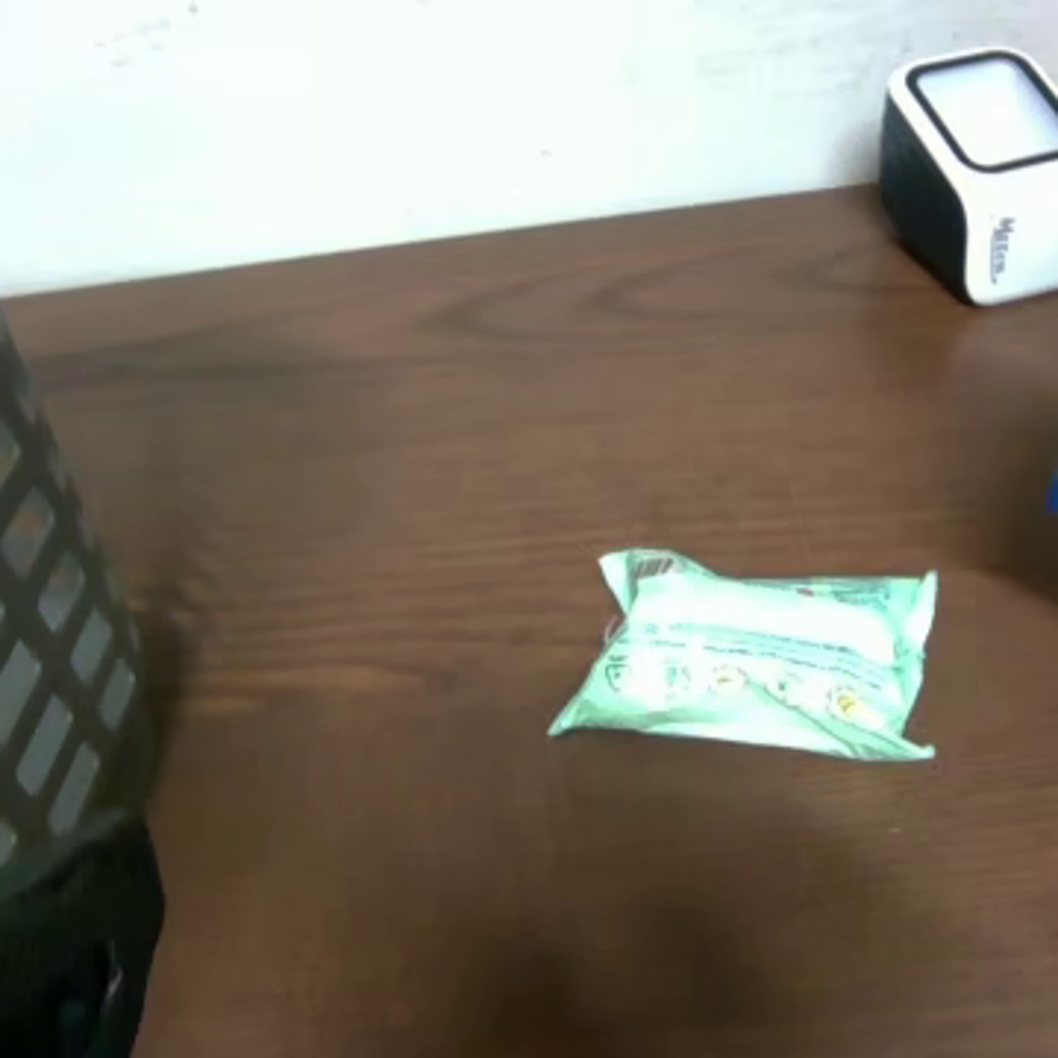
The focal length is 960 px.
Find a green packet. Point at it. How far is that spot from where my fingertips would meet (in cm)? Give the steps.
Where the fingertips would meet: at (597, 869), depth ~ 9.5 cm
Green packet: at (771, 662), depth ~ 31.6 cm
Ahead = object depth - fingertip depth = 31.6 - 9.5 = 22.1 cm
Right of the fingertips ~ 5.5 cm
Down from the fingertips ~ 1.0 cm
Total distance = sqrt(ahead**2 + right**2 + down**2) = sqrt(22.1**2 + 5.5**2 + 1.0**2) = 22.8 cm
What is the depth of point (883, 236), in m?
0.551
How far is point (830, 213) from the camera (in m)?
0.578
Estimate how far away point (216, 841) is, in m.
0.309
